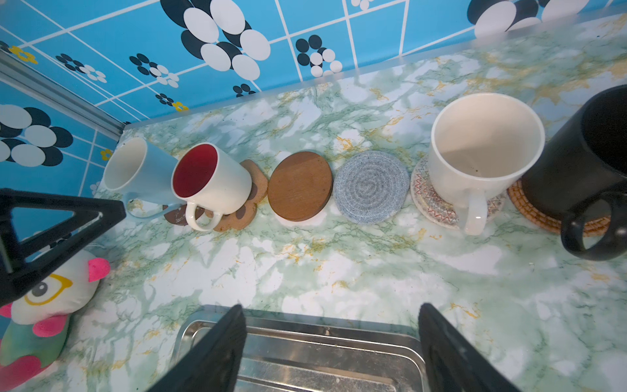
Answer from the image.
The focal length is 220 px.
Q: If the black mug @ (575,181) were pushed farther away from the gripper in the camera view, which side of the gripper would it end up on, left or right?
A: right
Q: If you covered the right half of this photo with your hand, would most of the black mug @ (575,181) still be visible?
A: no
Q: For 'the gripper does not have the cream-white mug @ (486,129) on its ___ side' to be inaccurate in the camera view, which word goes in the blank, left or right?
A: right
